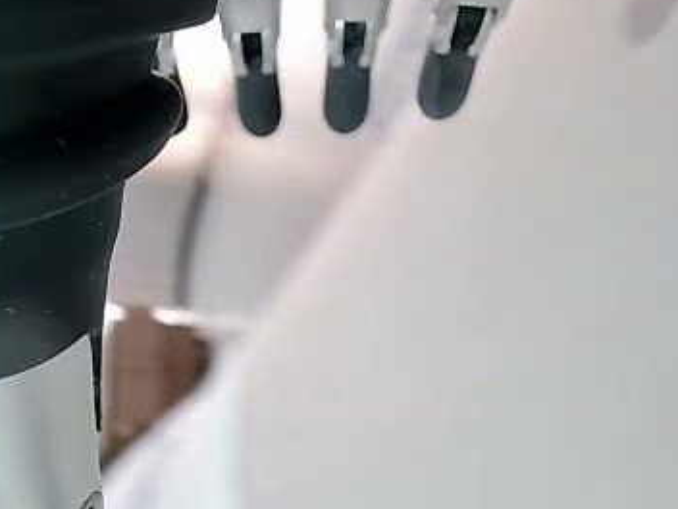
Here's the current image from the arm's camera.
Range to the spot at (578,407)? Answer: Looks like 27.4 centimeters.
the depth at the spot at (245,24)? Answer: I'd estimate 15.4 centimeters.
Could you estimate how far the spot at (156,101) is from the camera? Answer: Approximately 6.1 centimeters.
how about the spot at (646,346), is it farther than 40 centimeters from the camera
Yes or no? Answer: no
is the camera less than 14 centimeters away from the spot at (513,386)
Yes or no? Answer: no
